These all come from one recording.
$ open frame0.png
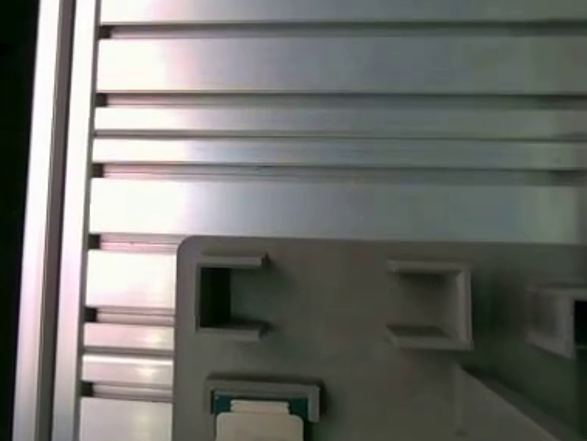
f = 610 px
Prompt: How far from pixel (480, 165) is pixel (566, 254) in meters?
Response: 0.060

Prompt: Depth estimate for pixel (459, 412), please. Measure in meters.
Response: 0.317

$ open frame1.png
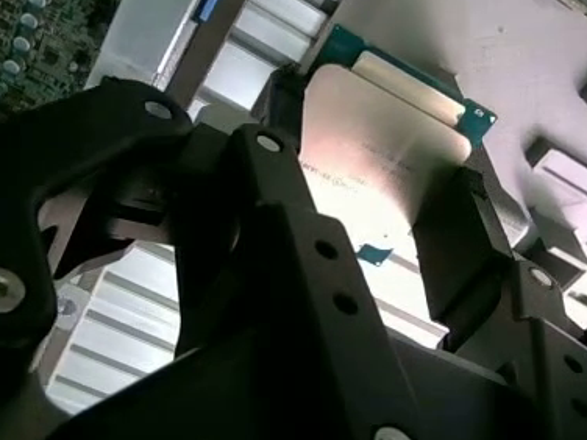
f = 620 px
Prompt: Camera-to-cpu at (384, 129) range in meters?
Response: 0.144

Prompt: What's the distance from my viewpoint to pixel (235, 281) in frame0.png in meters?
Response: 0.322

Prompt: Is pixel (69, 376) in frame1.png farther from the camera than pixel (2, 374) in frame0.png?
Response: Nope

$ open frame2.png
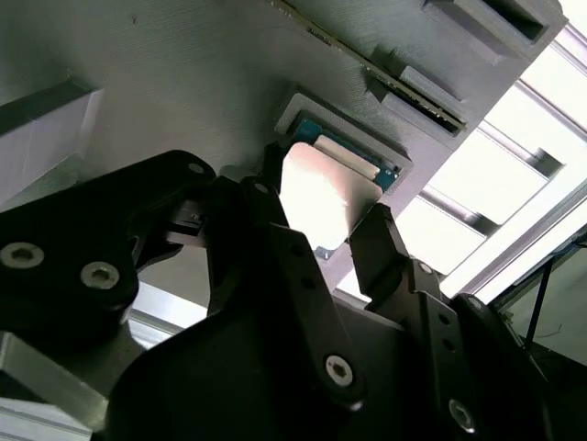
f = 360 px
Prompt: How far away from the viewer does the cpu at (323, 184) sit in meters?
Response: 0.147

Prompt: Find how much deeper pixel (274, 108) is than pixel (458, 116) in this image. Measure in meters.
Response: 0.023

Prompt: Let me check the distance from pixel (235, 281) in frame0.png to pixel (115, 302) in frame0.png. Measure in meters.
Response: 0.068

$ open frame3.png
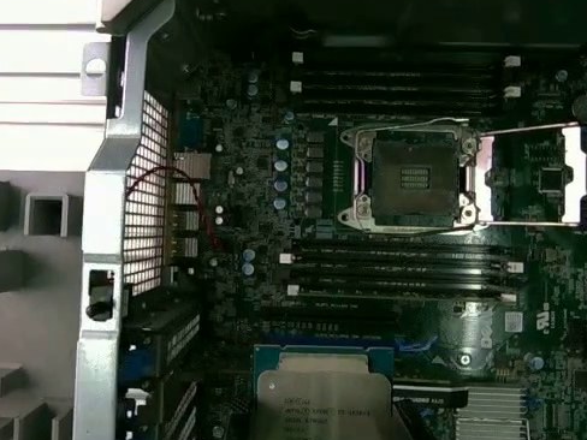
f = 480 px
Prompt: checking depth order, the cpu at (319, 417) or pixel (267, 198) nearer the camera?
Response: cpu at (319, 417)

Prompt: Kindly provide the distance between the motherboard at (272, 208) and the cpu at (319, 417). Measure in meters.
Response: 0.199

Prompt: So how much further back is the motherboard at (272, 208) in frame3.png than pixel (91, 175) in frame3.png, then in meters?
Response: 0.148

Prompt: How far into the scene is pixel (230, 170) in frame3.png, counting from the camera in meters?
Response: 0.330

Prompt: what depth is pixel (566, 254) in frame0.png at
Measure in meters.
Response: 0.321

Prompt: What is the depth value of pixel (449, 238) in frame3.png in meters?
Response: 0.329

